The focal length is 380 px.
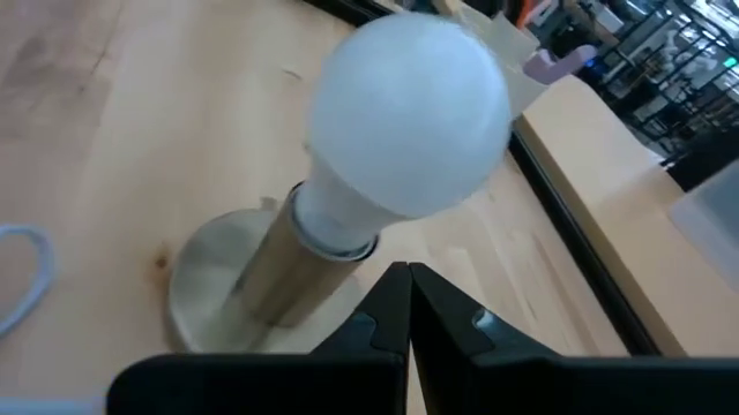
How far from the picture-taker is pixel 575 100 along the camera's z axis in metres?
0.86

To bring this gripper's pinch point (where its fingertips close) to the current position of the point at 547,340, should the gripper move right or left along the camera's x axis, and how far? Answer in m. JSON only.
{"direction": "right", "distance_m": 0.129}

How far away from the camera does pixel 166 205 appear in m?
0.19

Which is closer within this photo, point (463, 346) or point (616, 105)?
point (463, 346)

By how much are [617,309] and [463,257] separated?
7.46 inches

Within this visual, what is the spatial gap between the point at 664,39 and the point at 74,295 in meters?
5.09

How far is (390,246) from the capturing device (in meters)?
0.26

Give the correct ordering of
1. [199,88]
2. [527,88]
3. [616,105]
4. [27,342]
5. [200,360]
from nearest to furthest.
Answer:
[200,360], [27,342], [199,88], [527,88], [616,105]

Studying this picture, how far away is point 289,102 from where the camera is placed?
0.29 m

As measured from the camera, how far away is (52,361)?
0.13 meters

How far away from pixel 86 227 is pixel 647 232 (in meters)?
0.67

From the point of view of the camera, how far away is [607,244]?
0.44m

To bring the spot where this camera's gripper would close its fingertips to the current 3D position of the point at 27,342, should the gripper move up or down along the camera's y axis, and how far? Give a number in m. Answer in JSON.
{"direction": "down", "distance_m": 0.031}

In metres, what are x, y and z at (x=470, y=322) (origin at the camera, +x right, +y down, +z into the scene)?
(0.018, 0.021, 0.067)

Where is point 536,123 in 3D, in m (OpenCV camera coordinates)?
(0.258, -0.125, 0.571)

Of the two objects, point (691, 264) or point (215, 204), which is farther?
point (691, 264)

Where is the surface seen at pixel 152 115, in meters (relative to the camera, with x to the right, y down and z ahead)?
(-0.128, -0.052, 0.215)

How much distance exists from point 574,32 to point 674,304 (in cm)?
298.2

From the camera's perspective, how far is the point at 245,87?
0.901ft

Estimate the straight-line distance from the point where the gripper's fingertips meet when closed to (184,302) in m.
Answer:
0.11

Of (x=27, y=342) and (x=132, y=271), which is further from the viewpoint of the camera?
(x=132, y=271)

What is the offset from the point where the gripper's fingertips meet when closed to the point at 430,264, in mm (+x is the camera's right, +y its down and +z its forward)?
(33, 25, 160)

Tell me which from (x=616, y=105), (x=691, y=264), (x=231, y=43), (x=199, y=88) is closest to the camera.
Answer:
(x=199, y=88)

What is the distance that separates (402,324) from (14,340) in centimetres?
14.7

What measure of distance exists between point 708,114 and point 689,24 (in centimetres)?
92.5

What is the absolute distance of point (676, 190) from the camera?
84.8cm

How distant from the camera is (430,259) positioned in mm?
271
